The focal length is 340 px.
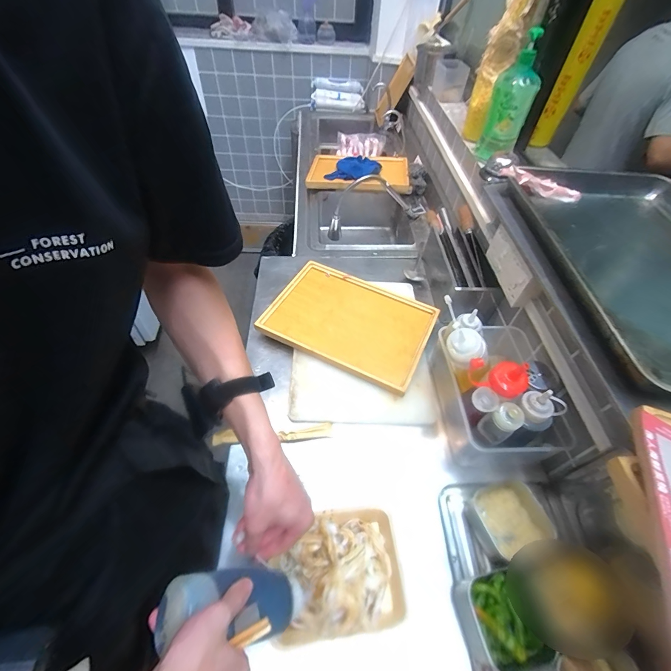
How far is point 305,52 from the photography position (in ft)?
6.038

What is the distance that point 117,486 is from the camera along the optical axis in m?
0.300

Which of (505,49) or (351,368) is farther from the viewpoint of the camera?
(505,49)

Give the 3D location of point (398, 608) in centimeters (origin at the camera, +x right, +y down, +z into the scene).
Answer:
(9.6, 41.4, 51.0)

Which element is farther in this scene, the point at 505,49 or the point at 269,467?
the point at 505,49

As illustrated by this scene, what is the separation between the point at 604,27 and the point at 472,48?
0.621 metres

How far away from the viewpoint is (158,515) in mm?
334

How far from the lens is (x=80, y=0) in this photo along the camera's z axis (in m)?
0.167

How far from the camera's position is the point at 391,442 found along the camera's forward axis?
2.459 ft

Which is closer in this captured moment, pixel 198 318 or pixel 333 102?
pixel 198 318

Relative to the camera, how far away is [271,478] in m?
0.391

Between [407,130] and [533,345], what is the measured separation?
4.651ft

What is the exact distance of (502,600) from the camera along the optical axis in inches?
19.73

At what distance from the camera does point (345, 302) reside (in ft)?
2.867

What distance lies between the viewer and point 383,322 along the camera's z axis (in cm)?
83.5

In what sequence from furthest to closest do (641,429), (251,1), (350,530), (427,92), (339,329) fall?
(251,1) > (427,92) > (339,329) > (350,530) > (641,429)

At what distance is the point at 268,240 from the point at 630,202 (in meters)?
1.258

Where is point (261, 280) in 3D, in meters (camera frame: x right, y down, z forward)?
(-0.210, -0.155, 0.954)

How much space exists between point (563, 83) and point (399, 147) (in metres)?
0.739

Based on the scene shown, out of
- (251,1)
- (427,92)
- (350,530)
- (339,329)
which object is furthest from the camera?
(251,1)

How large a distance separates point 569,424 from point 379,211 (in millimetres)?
1111

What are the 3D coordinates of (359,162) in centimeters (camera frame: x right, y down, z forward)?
(9.6, -67.8, 132.2)
